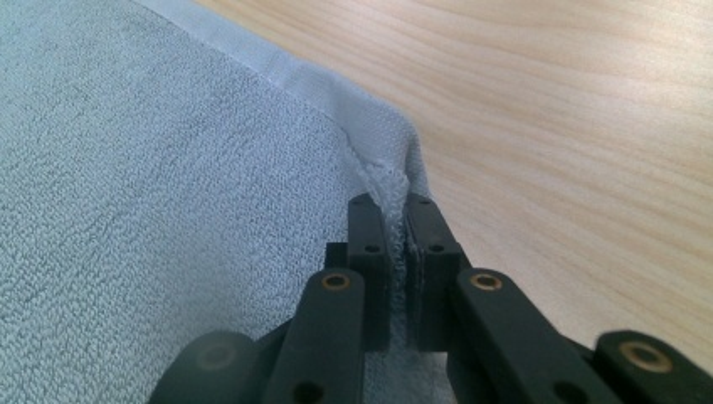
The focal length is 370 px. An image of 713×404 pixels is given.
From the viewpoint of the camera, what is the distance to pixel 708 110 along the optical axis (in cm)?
12.6

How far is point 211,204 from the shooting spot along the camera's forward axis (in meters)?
0.108

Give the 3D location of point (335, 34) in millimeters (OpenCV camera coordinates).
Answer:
(-9, -73, 160)

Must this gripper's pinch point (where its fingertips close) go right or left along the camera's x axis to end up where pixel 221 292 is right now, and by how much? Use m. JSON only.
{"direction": "left", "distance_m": 0.044}

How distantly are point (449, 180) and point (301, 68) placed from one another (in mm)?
70

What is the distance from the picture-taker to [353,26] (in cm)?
16.2

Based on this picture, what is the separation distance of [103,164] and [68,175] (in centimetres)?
1.3

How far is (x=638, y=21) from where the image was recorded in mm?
147

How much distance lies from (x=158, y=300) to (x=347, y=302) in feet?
0.203

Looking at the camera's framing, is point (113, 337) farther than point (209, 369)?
Yes

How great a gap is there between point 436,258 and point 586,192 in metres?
0.073

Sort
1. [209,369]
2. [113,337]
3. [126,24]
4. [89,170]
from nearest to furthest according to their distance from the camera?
1. [209,369]
2. [113,337]
3. [89,170]
4. [126,24]

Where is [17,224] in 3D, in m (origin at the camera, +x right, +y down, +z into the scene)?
(-0.110, 0.008, 0.118)

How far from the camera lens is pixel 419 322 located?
0.077 metres

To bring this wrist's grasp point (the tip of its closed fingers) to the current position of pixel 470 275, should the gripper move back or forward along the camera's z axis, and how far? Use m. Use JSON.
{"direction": "back", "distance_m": 0.041}

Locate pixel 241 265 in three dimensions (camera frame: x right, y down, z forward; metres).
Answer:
(-0.031, 0.017, 0.097)

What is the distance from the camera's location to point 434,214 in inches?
3.55

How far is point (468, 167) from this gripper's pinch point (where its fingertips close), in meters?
0.037

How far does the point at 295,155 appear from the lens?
11.4 centimetres

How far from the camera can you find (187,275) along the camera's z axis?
98 mm

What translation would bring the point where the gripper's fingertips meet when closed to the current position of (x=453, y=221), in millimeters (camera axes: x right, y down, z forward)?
(22, 0, 5)

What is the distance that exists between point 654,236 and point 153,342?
0.145m

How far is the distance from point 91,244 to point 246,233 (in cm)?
4.8

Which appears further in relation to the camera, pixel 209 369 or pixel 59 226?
pixel 59 226

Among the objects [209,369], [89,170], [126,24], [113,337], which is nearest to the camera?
[209,369]

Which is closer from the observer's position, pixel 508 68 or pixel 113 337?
pixel 113 337

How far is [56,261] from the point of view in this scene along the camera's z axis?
10.6 centimetres
